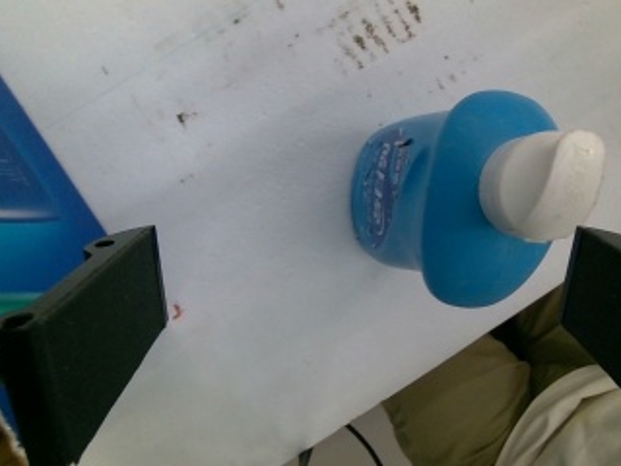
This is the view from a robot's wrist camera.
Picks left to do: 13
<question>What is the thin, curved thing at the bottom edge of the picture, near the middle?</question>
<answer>It looks like a cable.</answer>
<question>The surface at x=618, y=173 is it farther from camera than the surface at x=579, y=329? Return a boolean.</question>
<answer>True</answer>
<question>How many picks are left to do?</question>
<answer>There are 13 picks left to do.</answer>
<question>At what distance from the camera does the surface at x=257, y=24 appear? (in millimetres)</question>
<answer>289</answer>
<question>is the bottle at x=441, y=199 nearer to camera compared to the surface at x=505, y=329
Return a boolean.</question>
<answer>True</answer>
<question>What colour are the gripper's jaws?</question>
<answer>The gripper's jaws are black.</answer>
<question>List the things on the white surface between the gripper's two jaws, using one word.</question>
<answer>Bottle</answer>
